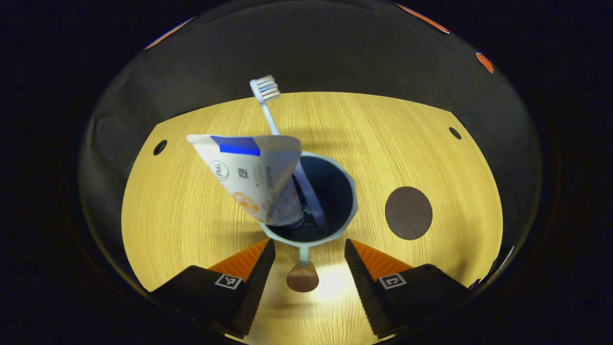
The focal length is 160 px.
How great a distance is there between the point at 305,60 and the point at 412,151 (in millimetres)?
331

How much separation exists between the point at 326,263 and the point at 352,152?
0.225m

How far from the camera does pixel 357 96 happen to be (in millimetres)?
363

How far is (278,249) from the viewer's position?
7.61 inches

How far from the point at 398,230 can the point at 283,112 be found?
36.8 cm

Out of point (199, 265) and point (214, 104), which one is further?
point (214, 104)

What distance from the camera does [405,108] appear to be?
1.156 ft

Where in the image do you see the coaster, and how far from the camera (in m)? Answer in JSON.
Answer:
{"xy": [408, 212], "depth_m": 0.215}

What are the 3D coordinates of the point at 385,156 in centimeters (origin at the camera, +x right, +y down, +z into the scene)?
(15.9, -4.4, 27.7)

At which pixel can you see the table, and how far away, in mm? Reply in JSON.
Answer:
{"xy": [182, 216], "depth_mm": 214}

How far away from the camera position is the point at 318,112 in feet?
1.106

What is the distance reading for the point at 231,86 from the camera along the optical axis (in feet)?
0.946

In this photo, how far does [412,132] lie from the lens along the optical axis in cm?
31.5

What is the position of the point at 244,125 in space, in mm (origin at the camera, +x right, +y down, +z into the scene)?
(-143, -133, 321)

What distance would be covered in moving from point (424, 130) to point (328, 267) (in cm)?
45.4

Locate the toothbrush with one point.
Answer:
(269, 117)

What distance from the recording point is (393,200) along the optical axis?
0.750 ft

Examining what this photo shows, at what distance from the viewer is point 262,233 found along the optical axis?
206 mm

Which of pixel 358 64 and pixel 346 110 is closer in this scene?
pixel 358 64

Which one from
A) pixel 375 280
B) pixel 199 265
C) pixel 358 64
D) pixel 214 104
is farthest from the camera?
pixel 214 104
